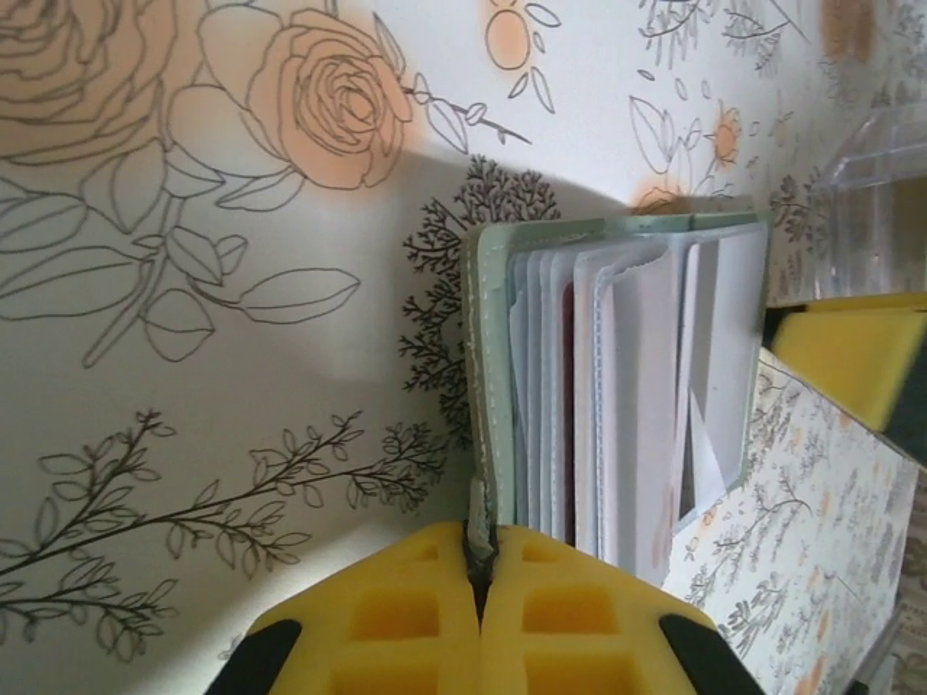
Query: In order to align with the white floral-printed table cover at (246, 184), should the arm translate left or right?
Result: left
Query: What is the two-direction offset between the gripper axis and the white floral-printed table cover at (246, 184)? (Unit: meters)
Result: left 0.034 / up 0.058
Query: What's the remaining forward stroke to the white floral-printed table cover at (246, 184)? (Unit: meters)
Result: 0.014
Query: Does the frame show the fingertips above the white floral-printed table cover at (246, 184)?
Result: no
